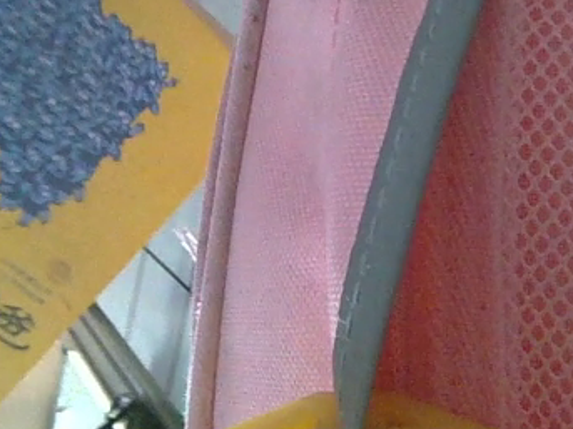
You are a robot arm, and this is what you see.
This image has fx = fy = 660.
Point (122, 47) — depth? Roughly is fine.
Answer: roughly 228 millimeters
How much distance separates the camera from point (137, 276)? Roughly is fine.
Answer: roughly 656 millimeters
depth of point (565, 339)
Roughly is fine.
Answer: roughly 92 millimeters
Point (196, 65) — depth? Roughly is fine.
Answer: roughly 229 millimeters
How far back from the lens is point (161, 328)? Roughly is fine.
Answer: roughly 608 millimeters
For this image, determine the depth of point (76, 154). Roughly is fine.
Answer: roughly 242 millimeters
